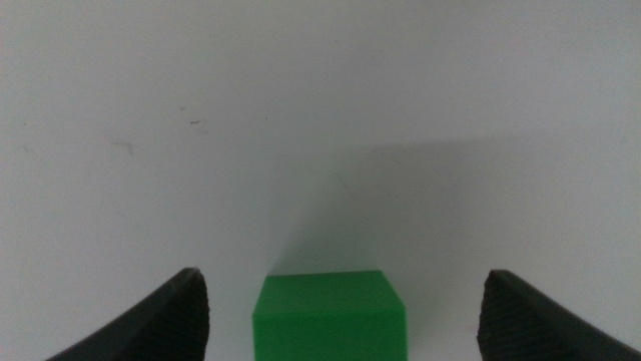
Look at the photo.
claw alignment to the green cube at (328, 315) = 0.4 cm to the left and 2.7 cm down
forward fingertip travel left to the green cube at (328, 315) = 2.9 cm
